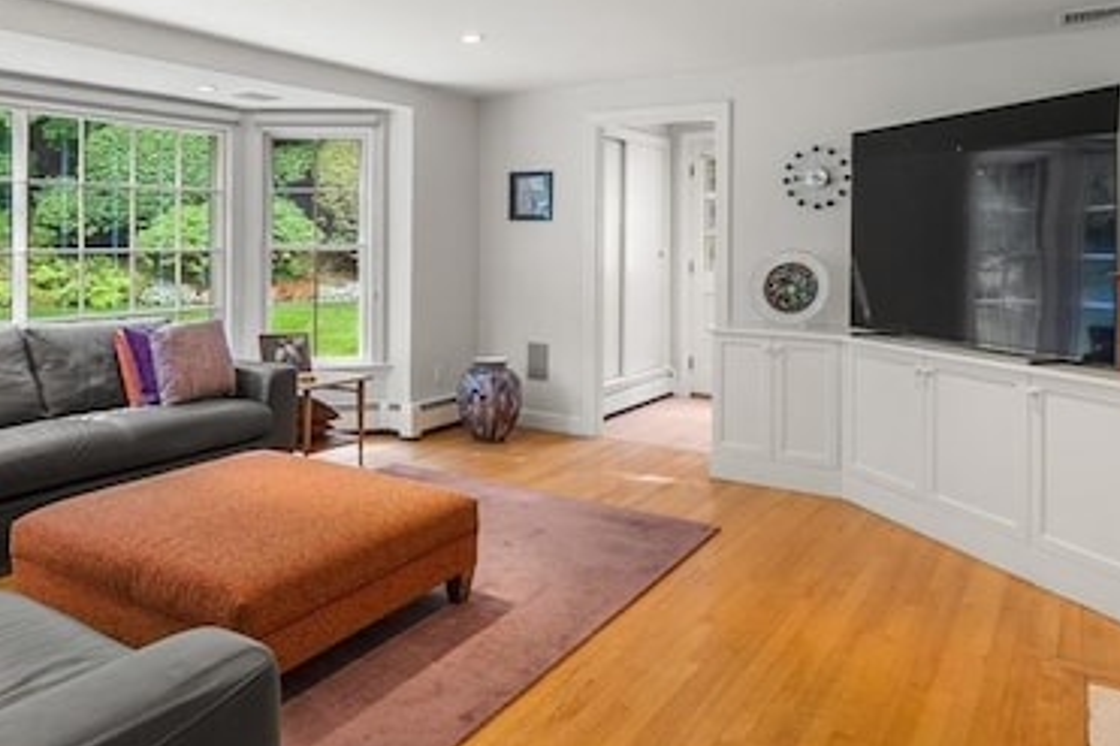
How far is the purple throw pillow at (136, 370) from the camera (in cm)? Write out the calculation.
Edge pixels: (132, 324), (142, 406)
True size ≈ 40.1 cm
Size in the image = √((142 − 132)² + (406 − 324)²) = 83 px
Focal length ≈ 910 px
Distance = focal length × true size ÷ size in the image = 910 × 40.1 ÷ 83 = 439.7 cm
